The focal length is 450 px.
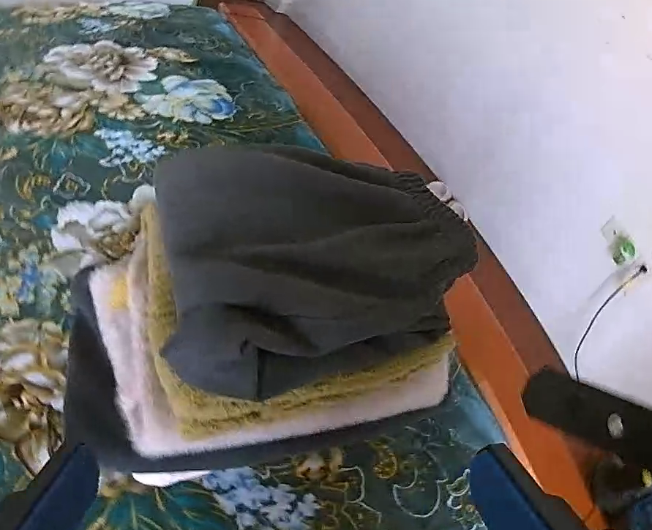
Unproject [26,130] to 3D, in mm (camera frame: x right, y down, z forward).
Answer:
(-490, -240, 606)

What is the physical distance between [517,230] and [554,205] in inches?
8.06

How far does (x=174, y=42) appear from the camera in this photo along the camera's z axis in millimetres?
982

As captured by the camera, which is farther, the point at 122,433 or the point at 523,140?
the point at 523,140

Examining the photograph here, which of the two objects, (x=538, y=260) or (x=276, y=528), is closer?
(x=276, y=528)

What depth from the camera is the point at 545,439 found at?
0.607 meters

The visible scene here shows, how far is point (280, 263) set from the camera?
0.289m

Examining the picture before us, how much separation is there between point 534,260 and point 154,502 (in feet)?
5.538

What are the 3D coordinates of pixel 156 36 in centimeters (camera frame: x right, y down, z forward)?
(-40.8, -59.0, 97.5)

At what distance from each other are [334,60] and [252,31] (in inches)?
59.12

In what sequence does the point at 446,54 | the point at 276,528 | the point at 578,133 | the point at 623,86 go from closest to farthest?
the point at 276,528, the point at 623,86, the point at 578,133, the point at 446,54

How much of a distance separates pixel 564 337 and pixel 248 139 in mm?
1433

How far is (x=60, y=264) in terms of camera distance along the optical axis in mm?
486

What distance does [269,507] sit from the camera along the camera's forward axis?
0.402 m

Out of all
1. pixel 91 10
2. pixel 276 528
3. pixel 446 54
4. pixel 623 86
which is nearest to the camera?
pixel 276 528

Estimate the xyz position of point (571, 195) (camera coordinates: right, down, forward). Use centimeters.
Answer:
(94.0, -28.0, 151.8)

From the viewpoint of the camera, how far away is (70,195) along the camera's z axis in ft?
1.842

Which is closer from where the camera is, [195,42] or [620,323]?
[195,42]

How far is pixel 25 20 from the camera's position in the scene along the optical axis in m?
0.855

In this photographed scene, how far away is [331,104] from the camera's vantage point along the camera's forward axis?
40.05 inches

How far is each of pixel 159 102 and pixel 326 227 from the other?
628 millimetres

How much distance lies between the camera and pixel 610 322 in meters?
1.422

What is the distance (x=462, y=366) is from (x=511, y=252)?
1.283 m
